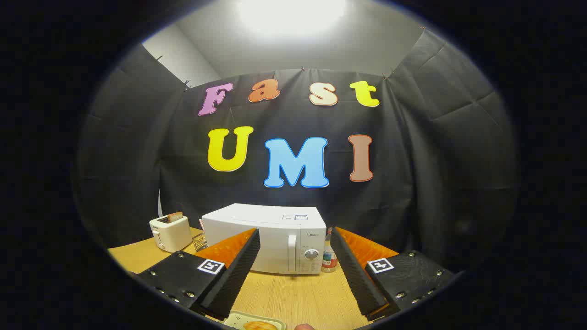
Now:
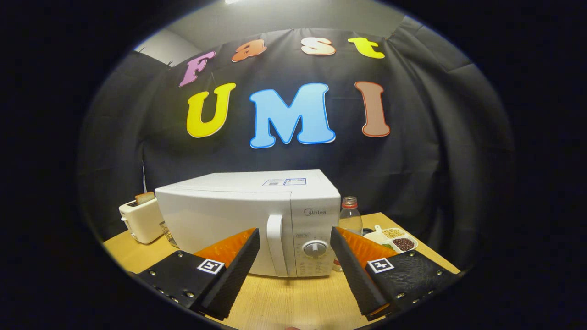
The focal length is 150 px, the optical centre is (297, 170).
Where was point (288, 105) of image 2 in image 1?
[295, 155]
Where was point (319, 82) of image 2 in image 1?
[321, 136]
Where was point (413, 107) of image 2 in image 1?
[395, 155]
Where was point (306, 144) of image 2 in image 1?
[307, 187]
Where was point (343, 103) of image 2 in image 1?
[338, 155]
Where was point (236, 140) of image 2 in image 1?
[252, 178]
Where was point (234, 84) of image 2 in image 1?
[251, 128]
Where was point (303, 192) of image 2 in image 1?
[307, 224]
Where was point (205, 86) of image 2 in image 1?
[225, 122]
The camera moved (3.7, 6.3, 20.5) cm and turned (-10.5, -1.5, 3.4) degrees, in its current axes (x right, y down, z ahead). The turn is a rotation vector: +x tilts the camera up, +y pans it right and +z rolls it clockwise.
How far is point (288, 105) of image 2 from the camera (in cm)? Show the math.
In image 1: (295, 155)
Lens distortion: too large to triangulate
Depth ≈ 55.9 cm
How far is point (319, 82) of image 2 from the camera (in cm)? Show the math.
In image 1: (321, 136)
Lens distortion: too large to triangulate
Depth ≈ 53.2 cm
